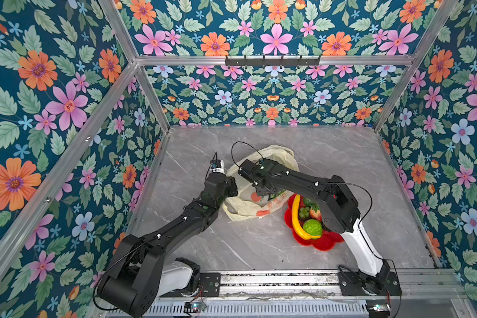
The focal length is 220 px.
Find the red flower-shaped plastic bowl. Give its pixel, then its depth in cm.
(328, 239), 82.7 cm
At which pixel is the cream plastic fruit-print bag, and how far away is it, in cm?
(248, 204), 87.7 cm
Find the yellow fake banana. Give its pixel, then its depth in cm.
(300, 230), 81.8 cm
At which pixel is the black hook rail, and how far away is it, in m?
(230, 63), 0.944 m
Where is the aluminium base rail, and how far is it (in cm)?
(296, 282), 76.8 cm
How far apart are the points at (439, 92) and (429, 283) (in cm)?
69.4
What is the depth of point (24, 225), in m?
0.496
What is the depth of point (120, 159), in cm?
89.7
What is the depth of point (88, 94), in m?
0.731
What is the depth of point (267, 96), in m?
1.120
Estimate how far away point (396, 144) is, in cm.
111.4
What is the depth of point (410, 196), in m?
1.003
